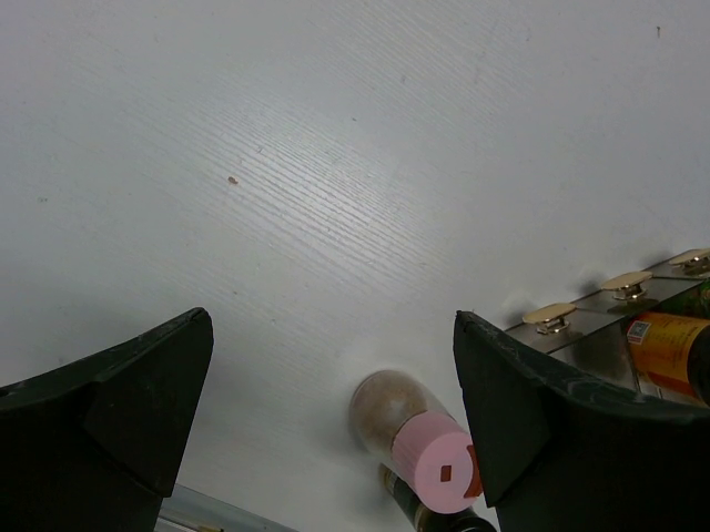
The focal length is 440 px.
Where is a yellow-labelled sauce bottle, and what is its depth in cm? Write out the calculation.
Pixel: (669, 346)
Edge pixels: (668, 315), (668, 388)
Span in pixels = 388 − 315 = 73 px
Real span ≈ 5.4 cm
Distance from the camera = focal length × real span / span in pixels = 440 × 5.4 / 73 = 32.5 cm
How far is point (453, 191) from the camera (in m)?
0.351
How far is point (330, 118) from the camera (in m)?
0.324
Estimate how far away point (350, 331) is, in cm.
33.3
